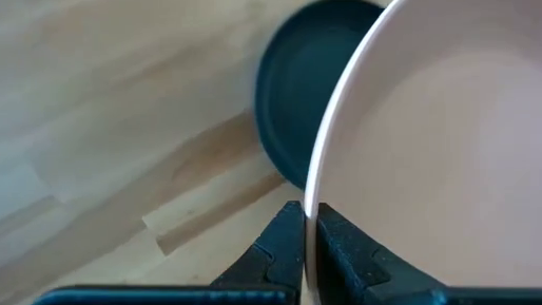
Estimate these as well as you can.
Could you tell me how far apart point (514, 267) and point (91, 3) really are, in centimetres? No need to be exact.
33 centimetres.
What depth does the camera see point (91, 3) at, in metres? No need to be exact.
0.28 metres.
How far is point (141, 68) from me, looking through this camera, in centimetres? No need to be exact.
30 centimetres.
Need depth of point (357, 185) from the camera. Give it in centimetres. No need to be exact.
12 centimetres.
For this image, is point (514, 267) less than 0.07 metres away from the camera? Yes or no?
No.
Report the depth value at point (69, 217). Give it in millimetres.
290 millimetres.
